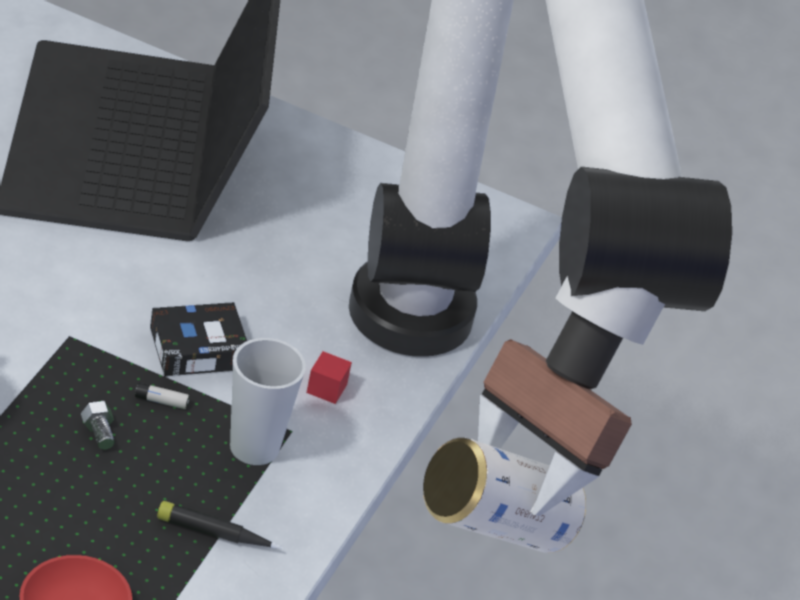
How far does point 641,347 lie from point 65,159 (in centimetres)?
141.0

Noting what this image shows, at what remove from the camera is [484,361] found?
337.1 centimetres

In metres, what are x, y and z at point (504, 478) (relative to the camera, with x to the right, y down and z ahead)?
(0.078, 0.134, 1.597)

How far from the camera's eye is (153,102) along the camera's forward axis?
2387 mm

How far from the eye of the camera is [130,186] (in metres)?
2.271

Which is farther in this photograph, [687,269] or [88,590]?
[88,590]

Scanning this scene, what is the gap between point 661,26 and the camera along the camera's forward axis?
4.184 m

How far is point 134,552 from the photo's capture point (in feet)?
6.268

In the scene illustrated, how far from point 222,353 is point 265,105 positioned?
0.824 feet

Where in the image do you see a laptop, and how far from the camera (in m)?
[137, 132], 2.341 m

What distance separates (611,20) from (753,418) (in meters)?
1.810

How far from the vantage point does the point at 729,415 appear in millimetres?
3374

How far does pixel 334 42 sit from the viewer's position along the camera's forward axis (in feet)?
12.978

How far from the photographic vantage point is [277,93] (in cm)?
380.8

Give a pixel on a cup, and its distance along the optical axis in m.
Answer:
(263, 397), 1.945 m

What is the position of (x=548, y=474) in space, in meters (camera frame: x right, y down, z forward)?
(0.112, 0.131, 1.603)

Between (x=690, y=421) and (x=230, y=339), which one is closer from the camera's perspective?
(x=230, y=339)

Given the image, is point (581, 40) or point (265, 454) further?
point (265, 454)

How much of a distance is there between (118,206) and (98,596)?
0.524m
